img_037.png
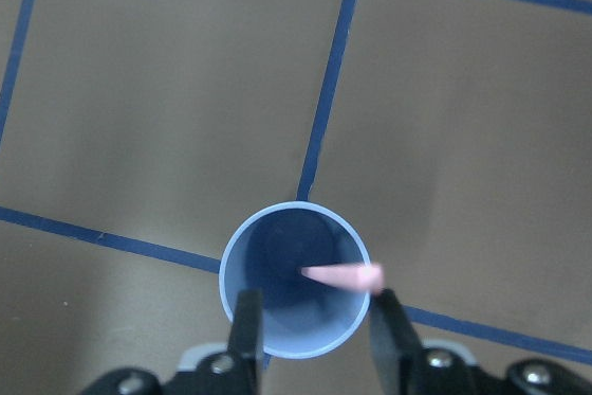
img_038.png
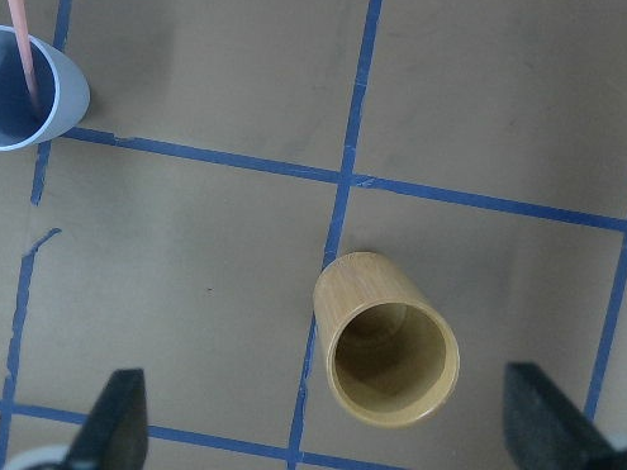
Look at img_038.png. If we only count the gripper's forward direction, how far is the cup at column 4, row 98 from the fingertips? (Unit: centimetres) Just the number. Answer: 29.6
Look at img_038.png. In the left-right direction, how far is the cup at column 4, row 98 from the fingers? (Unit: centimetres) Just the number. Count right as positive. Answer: -22.0
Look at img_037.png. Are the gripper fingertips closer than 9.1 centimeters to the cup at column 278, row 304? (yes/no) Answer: no
